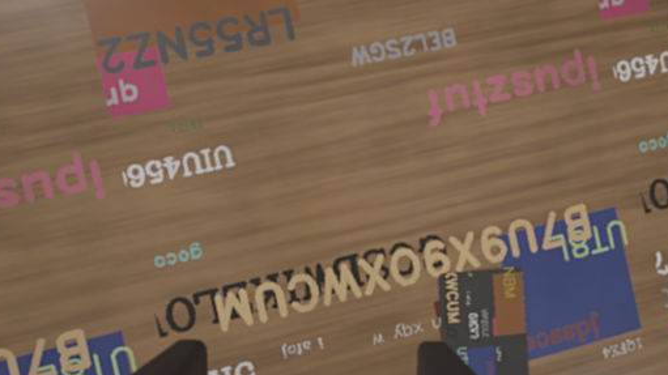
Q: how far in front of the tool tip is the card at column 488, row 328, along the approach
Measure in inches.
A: About 7.6 inches, forward only.
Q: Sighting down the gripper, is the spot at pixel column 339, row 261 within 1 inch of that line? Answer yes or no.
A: No
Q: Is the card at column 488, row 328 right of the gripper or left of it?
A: I'd say right.
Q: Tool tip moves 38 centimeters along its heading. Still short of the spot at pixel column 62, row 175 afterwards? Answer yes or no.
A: No
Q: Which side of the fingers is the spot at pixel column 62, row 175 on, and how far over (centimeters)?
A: It comes to 15.7 centimeters to the left.
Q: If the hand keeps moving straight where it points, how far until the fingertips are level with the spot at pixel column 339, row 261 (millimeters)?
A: I'd say 192 millimeters.
